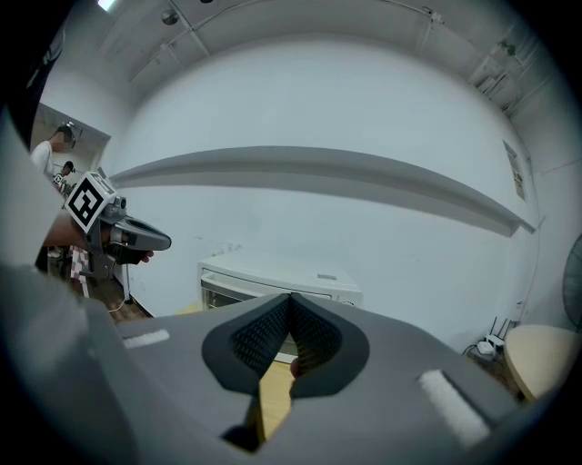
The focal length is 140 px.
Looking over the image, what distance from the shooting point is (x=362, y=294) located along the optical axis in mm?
266

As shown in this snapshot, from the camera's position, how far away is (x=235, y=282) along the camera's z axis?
1.024 feet

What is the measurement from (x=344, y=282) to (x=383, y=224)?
48.6cm

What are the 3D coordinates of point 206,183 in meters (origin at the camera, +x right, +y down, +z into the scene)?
(-0.557, -0.290, 0.806)

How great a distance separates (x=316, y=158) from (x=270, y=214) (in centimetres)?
37.0

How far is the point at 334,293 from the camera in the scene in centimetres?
27.6

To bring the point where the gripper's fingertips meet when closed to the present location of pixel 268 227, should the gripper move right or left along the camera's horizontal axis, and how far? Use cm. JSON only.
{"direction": "left", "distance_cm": 11.1}

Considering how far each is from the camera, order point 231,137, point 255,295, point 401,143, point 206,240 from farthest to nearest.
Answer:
point 206,240
point 231,137
point 401,143
point 255,295

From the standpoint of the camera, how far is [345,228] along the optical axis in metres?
0.654

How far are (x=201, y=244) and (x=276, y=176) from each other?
63.5cm

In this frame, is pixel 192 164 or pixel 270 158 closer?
pixel 270 158

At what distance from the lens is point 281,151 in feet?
1.980

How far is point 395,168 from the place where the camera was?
21.09 inches

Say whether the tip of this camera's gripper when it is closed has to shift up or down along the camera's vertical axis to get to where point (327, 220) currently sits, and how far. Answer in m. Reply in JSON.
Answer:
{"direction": "up", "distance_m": 0.090}

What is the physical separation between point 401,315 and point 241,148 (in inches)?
48.78

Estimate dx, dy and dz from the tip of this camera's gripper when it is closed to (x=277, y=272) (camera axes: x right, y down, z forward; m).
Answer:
(-0.027, 0.063, 0.235)

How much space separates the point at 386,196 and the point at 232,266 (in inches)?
29.84

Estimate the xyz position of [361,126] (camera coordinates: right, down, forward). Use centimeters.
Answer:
(32.1, -46.2, 50.4)

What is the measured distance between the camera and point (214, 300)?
33.8 centimetres

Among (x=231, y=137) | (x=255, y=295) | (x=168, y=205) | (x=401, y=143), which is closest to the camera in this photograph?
(x=255, y=295)

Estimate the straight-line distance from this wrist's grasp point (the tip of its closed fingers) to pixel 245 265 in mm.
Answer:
290

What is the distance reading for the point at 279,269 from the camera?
37.9 cm

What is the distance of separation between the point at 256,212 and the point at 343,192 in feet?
1.535

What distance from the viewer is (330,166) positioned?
67.7 centimetres

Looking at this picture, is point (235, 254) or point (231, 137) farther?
point (231, 137)

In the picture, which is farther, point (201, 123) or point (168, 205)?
point (168, 205)

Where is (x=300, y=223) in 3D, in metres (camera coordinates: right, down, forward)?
(0.048, -0.019, 0.691)
